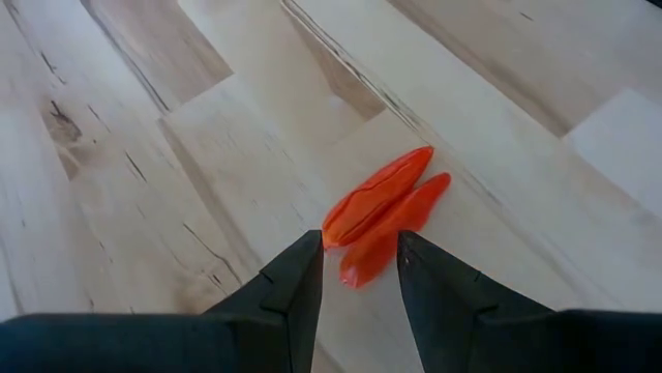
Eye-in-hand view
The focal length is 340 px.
the carrot at 359,208 along-axis offset from the gripper tips: 1.5 cm
horizontal and vertical gripper correction for the carrot at 359,208: 0.1 cm to the left, then 0.7 cm up
